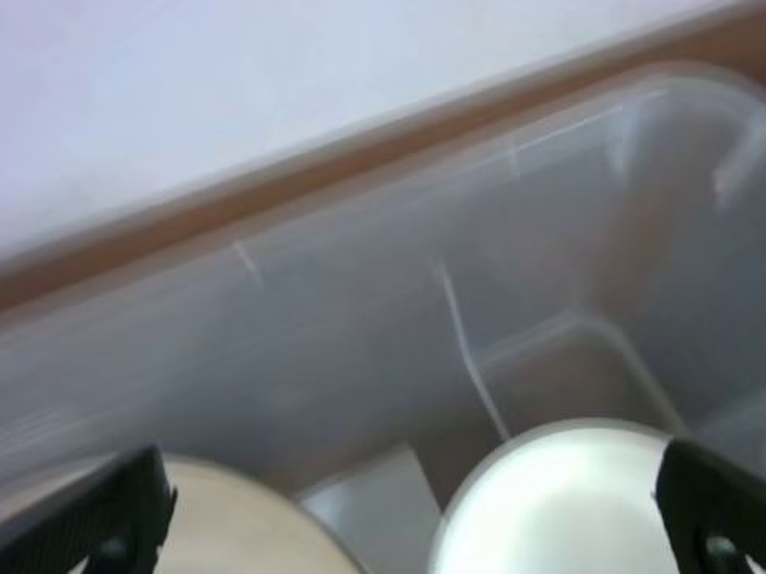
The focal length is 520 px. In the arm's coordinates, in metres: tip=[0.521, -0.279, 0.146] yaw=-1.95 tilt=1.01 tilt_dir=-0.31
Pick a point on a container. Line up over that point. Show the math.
Container: pixel (635, 263)
Where the gripper would land: (449, 548)
Error right in the picture ~ 0.081 m
Error up in the picture ~ 0.099 m
Picture right, in the arm's axes = (cos(yaw), sin(yaw)) = (cos(-1.95), sin(-1.95)) = (-0.370, -0.929)
Picture up, in the arm's axes = (-sin(yaw), cos(yaw)) = (0.929, -0.370)
Move = error right * picture right + error up * picture up = 0.081 * (-0.370, -0.929) + 0.099 * (0.929, -0.370) = (0.062, -0.112) m
Target = tip + move = (0.521, -0.279) + (0.062, -0.112) = (0.583, -0.391) m
Distance to move = sqrt(0.062**2 + (-0.112)**2) = 0.128 m
Lined up to begin with (within 0.02 m)? 0.128 >= 0.02, so no
